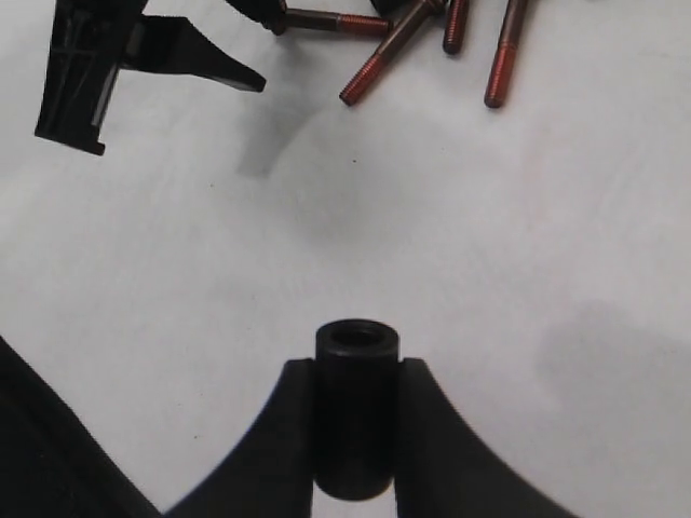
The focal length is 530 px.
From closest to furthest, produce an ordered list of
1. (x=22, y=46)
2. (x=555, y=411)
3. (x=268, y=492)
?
(x=268, y=492) → (x=555, y=411) → (x=22, y=46)

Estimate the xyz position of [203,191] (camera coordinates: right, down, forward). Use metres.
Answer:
(-0.082, -0.025, 0.292)

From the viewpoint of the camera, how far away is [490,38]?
0.869 ft

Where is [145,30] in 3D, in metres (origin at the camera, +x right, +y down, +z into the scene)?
(-0.080, -0.080, 0.207)

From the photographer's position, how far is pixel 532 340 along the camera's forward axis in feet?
0.734

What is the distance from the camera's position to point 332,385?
10.3 centimetres

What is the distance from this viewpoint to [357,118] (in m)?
0.276

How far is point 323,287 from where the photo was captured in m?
0.257

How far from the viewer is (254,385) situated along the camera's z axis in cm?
25.5

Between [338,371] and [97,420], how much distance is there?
22.5 centimetres

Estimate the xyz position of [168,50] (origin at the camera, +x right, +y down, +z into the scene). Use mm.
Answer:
(-71, -72, 206)

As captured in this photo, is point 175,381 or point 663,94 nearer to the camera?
point 663,94

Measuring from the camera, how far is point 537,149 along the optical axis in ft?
0.801

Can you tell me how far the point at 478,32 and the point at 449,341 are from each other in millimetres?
154

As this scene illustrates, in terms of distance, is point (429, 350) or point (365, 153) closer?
point (429, 350)

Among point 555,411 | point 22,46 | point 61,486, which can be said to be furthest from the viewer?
point 22,46

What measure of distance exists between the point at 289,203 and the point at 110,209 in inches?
4.41

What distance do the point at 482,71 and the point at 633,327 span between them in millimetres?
136

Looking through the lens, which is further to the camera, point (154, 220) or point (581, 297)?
point (154, 220)

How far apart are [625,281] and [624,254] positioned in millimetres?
11

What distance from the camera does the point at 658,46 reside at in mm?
240

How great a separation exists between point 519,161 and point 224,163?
15.6 cm

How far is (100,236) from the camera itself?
0.304 meters
